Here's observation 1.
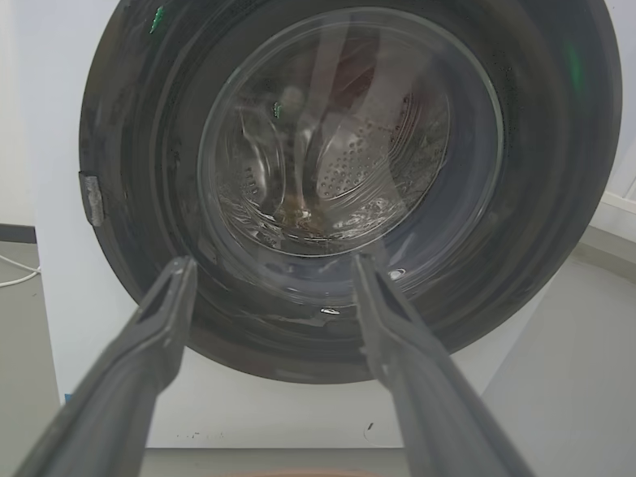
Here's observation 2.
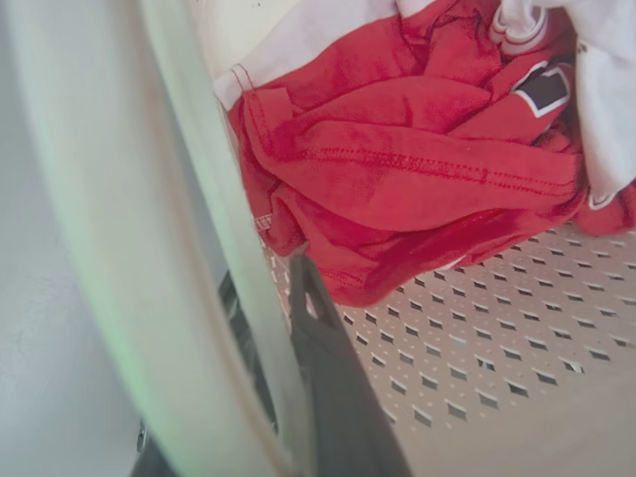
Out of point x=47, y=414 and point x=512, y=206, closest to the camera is point x=512, y=206.
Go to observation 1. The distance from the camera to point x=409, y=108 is 414mm.
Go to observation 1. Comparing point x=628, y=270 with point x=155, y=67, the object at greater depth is point x=628, y=270.
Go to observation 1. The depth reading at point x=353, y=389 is 579mm.
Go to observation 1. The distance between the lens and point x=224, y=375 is 518mm.
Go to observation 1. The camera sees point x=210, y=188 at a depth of 392mm.
